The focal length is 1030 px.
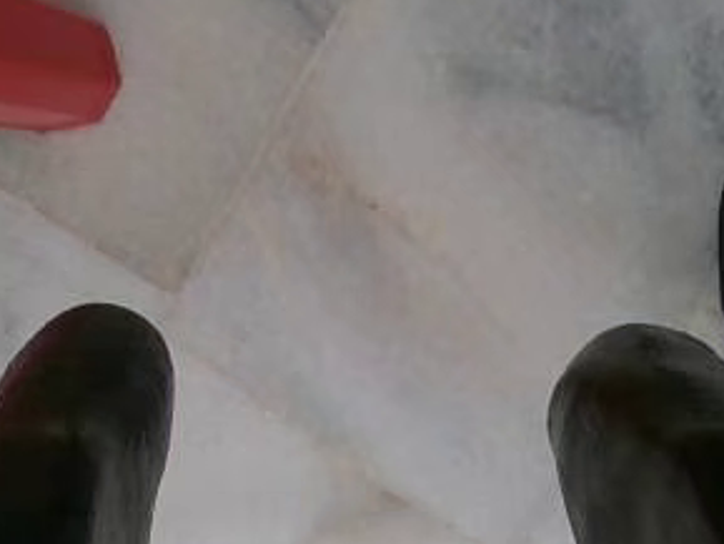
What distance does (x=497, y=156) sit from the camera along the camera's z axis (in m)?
0.61

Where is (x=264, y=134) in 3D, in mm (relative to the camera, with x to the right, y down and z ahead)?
(-62, -85, 630)

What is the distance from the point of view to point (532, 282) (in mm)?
615

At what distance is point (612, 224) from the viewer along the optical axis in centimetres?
60.3

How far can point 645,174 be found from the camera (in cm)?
59.7

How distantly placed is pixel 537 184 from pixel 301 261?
15.1cm

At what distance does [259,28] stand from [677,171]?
261 mm

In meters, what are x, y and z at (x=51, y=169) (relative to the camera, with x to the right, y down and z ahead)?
(-0.205, -0.068, 0.656)

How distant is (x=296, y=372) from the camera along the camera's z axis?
0.65m

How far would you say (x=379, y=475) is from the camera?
2.123ft

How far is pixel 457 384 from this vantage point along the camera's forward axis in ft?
2.07

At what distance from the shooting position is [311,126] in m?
0.62

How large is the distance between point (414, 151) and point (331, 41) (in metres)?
0.08

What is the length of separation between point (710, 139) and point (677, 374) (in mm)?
534

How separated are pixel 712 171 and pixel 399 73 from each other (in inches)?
7.42

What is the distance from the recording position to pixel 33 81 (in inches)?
22.16

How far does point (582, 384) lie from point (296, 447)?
0.57 m

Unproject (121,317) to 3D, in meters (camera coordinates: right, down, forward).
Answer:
(-0.024, 0.005, 0.100)
